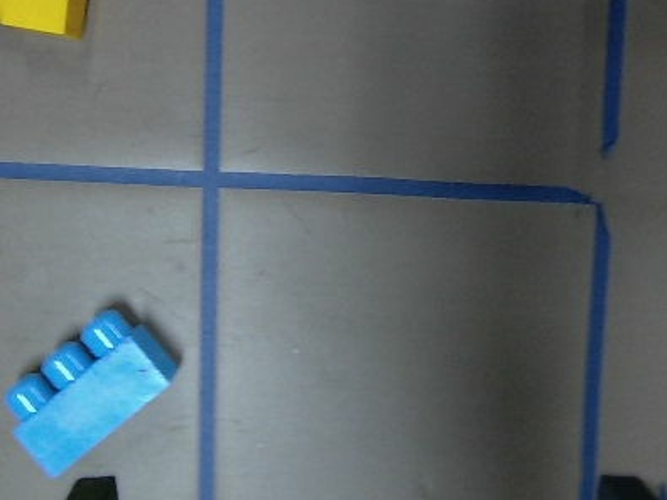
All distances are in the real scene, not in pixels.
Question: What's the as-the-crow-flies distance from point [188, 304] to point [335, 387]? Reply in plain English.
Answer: About 106 mm, straight-line.

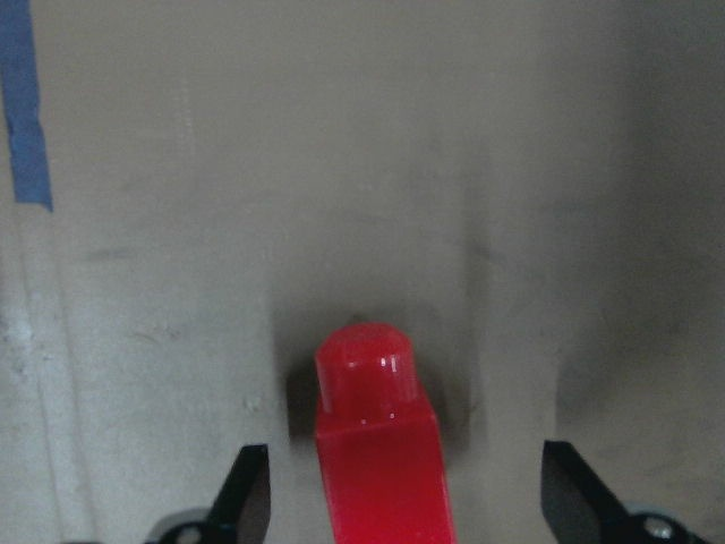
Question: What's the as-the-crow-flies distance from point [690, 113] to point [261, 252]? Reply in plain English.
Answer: About 133 mm, straight-line.

